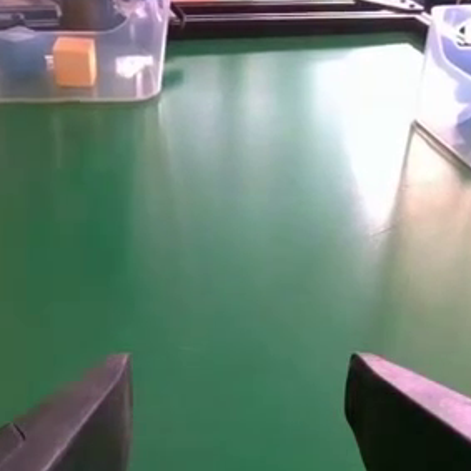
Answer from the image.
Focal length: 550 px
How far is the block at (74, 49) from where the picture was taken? The image puts the block at (74, 49) at a depth of 42.3 centimetres.
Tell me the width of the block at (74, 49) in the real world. A gripper closing on the block at (74, 49) needs an opening of about 3.2 centimetres.
